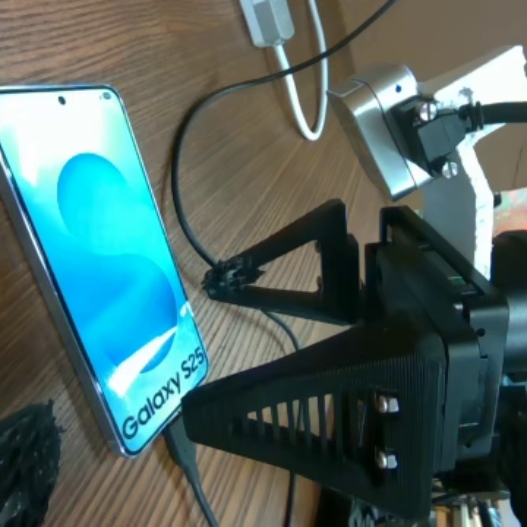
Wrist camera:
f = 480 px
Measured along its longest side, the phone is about 14.4 centimetres.
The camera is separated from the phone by 17.3 centimetres.
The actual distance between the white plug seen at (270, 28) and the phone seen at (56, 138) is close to 25.6 centimetres.
